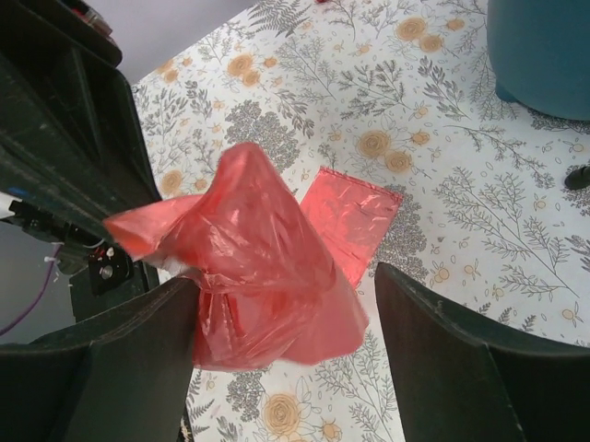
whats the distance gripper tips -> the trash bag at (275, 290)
Approximately 20 mm.
